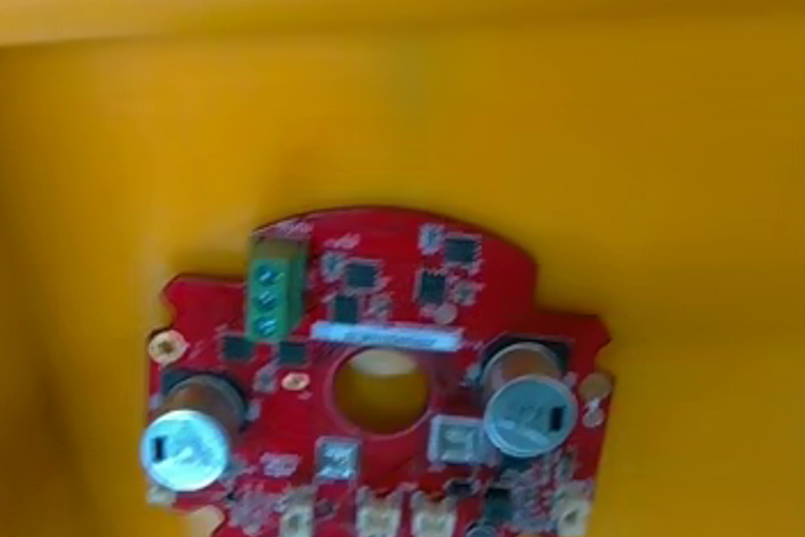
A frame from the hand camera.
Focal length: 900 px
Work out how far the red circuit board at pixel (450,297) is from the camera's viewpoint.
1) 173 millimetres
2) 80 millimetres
1)
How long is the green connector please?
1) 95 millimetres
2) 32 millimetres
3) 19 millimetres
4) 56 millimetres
3)
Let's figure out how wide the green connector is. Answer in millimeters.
10 millimetres
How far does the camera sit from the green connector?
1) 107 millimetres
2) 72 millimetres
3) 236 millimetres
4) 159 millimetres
4)
